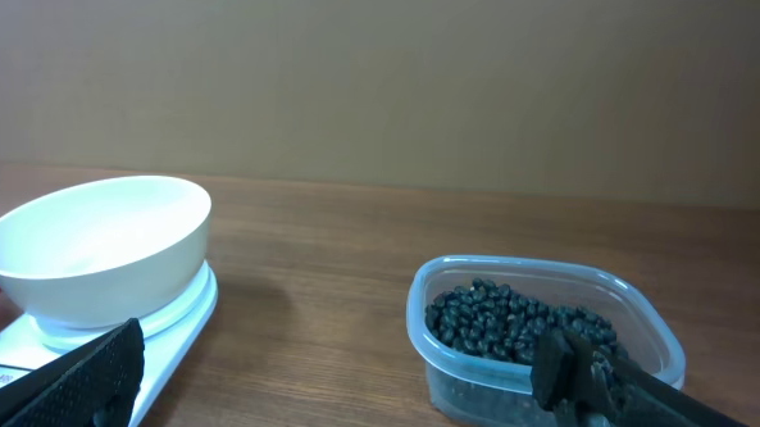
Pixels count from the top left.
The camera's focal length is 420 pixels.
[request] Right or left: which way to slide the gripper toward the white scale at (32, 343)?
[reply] Relative to the gripper, the white scale at (32, 343) is on the left.
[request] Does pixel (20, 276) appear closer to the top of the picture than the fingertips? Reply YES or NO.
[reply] YES.
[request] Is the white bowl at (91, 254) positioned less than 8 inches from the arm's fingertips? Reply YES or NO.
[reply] NO
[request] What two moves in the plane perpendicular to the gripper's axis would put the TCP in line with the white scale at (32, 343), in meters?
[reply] Aligning the claw with the white scale at (32, 343) in gripper coordinates takes 0.242 meters to the left and 0.164 meters down.
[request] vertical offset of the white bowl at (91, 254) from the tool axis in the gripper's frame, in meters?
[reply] For the arm to point straight at the white bowl at (91, 254), its up/down shift in the gripper's own frame is 0.140 meters down.
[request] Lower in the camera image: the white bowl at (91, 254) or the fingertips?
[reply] In the camera image, the fingertips appear lower than the white bowl at (91, 254).
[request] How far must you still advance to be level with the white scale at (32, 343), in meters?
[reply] For the fingertips to be even with the white scale at (32, 343), the arm must advance 0.167 meters.
